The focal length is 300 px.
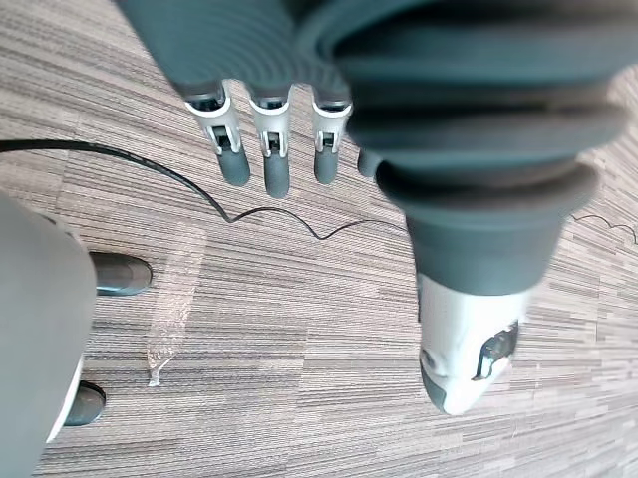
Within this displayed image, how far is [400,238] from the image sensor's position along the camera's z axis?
0.79 meters

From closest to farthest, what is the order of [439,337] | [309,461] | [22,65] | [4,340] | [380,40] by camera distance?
[380,40] < [439,337] < [4,340] < [22,65] < [309,461]

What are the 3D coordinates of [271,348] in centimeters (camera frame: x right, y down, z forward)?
(-11.7, 21.6, 63.8)

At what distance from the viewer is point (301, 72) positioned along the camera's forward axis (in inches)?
2.76

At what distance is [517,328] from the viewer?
0.275 feet

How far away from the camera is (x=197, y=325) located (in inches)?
22.63

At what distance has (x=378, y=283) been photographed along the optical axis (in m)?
0.76

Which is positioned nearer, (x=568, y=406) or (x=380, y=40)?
(x=380, y=40)

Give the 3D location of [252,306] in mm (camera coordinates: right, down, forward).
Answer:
(-153, 124, 620)

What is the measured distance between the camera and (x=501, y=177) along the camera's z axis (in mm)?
51

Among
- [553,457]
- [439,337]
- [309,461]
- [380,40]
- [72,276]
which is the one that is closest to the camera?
[380,40]

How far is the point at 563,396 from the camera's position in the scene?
43.83 inches

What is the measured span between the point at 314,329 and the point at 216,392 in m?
0.23

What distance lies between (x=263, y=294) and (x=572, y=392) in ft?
4.17

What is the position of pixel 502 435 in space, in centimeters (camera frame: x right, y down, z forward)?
(56.0, 60.5, 95.9)

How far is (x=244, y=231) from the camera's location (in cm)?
60.8

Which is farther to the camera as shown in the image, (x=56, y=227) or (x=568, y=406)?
(x=568, y=406)

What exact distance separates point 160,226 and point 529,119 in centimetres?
59.6

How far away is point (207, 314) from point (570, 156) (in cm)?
61.6

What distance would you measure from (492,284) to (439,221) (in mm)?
20

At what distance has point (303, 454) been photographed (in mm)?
665
